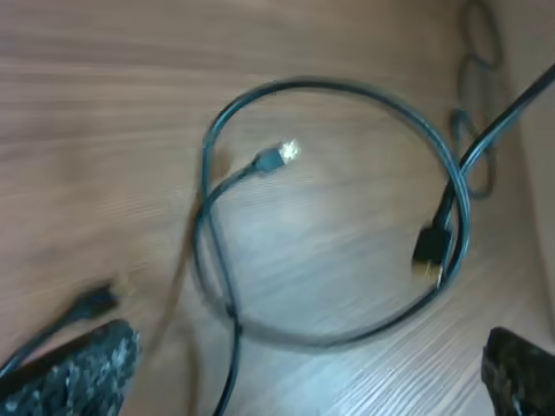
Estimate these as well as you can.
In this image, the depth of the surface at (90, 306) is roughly 0.21 m.
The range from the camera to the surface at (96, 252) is 0.21 m.
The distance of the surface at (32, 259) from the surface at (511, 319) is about 0.67 m.
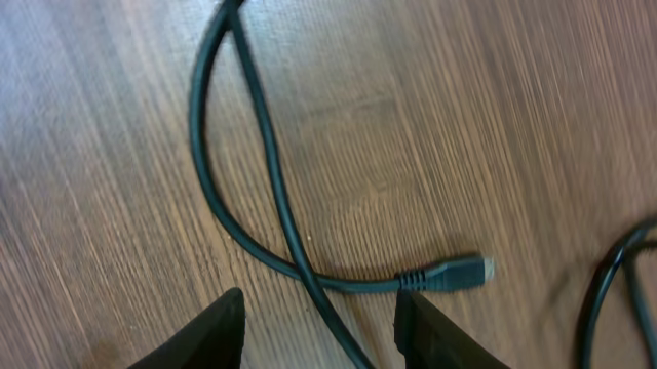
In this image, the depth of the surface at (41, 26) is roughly 0.12 m.
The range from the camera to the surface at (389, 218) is 0.15 m.
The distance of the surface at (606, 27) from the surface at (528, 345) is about 0.16 m.
